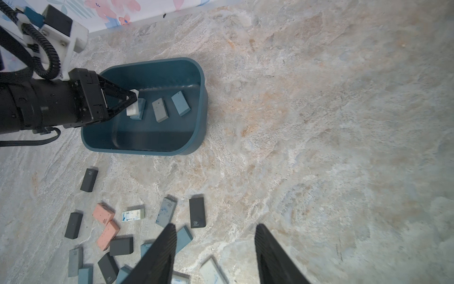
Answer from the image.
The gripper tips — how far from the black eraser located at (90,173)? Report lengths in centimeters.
Around 37.4cm

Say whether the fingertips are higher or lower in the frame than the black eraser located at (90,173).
Lower

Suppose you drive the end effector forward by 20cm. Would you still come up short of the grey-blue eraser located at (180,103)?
Yes

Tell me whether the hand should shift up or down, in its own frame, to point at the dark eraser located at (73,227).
Down

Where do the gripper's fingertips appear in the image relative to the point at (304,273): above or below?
Above

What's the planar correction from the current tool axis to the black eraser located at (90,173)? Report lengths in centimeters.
Left 27.7cm, then down 12.4cm

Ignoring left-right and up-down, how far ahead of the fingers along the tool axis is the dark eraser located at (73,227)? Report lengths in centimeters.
Around 15.5cm

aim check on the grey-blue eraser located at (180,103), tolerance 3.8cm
No

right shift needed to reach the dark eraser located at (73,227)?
No

